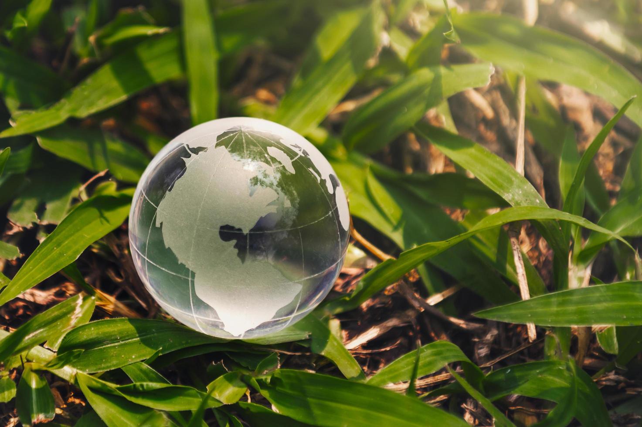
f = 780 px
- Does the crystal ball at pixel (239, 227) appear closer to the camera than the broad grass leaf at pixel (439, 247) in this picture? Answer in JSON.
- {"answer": true}
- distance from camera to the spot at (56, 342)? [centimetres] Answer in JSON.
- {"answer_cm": 23}
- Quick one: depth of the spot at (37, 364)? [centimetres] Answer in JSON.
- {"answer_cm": 22}
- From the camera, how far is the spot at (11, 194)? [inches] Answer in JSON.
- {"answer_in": 10}
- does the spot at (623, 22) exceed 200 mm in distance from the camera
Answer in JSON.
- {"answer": true}
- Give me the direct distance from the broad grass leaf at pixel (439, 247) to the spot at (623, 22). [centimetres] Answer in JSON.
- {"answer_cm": 16}
